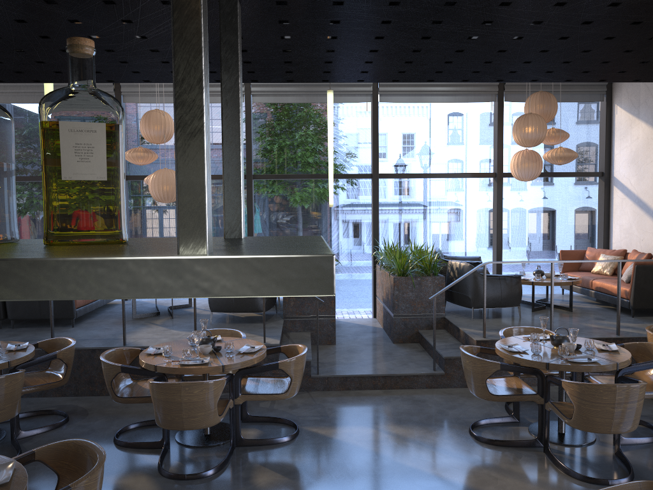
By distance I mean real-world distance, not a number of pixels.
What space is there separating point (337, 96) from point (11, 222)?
8760 millimetres

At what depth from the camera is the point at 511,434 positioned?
16.3 feet

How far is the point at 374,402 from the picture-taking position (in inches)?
230

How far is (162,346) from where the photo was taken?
15.7 feet

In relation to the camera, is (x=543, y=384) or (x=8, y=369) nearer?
(x=543, y=384)

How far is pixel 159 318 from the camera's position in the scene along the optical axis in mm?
7695

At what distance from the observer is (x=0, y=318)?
704 centimetres

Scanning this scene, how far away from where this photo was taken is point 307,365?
20.3 ft

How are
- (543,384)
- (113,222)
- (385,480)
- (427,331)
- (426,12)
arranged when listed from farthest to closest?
(427,331), (543,384), (385,480), (426,12), (113,222)

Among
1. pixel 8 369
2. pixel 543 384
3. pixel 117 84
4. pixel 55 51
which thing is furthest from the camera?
pixel 117 84

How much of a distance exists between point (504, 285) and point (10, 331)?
20.4 feet

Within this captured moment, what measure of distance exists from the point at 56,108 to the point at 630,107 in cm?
978

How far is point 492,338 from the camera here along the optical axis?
6289mm

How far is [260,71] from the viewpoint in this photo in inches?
51.3

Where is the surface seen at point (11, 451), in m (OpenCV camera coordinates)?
(-2.63, 1.72, 4.72)

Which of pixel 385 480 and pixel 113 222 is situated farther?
pixel 385 480

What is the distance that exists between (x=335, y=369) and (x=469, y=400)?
4.91 ft

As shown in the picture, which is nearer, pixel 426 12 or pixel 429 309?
pixel 426 12

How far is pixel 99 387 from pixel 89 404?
27cm

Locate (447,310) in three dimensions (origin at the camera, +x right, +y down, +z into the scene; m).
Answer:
(1.73, 0.93, 8.06)

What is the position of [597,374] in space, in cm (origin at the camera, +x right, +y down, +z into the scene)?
(251, 120, 524)

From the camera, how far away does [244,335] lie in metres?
5.74

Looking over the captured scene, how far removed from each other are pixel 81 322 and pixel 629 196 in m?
8.32
